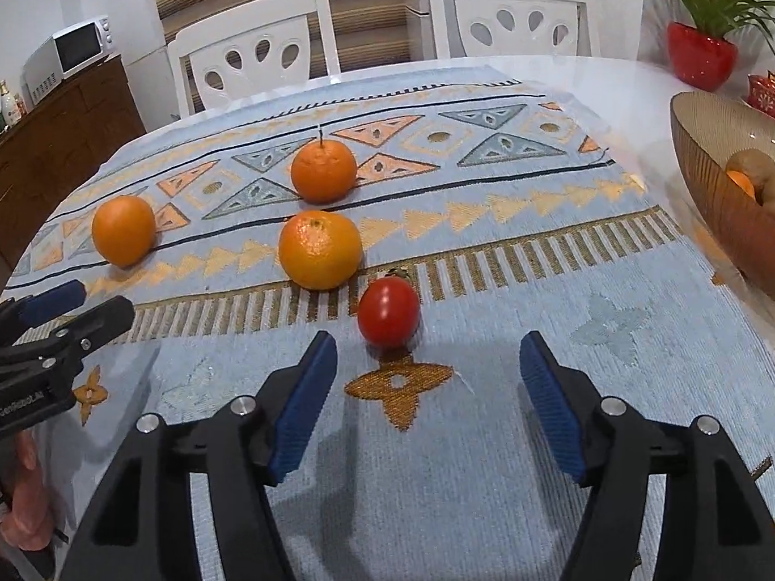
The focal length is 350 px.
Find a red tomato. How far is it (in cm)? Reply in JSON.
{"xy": [389, 304], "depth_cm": 14.3}
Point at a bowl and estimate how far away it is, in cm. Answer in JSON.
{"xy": [710, 127], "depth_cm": 22.9}
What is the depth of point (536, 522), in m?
0.091
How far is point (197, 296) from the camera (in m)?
0.179
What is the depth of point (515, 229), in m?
0.198
